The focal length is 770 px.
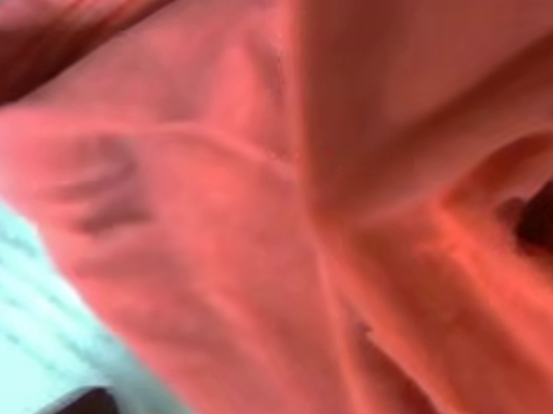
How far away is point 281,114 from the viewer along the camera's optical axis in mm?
163

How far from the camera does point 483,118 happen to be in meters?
0.140

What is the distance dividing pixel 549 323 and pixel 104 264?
10.0 cm

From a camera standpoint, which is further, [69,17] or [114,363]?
[114,363]

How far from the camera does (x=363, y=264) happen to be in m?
0.158

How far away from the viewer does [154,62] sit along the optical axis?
0.162 meters

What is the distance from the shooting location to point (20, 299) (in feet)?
0.654

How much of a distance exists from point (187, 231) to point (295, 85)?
4.6 cm

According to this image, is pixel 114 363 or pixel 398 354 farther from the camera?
pixel 114 363

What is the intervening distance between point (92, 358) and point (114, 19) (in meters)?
0.086

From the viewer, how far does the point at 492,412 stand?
0.536 ft

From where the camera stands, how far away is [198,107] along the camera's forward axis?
0.541 feet

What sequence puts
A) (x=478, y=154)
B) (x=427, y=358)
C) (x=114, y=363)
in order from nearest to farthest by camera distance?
(x=478, y=154)
(x=427, y=358)
(x=114, y=363)

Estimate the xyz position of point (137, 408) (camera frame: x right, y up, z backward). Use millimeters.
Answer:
(-34, -51, -208)

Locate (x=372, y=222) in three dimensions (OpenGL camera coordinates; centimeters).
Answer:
(2.0, -0.3, -15.3)

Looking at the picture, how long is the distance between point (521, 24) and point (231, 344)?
0.327 feet

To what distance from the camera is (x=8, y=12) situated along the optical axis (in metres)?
0.170

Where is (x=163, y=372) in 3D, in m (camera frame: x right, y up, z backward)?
(-0.026, -0.040, -0.197)

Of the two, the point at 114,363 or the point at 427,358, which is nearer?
the point at 427,358

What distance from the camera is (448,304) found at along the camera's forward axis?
15.9 centimetres

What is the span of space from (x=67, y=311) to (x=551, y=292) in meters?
0.116

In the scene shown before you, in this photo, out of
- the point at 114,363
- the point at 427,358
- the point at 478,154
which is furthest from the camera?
the point at 114,363
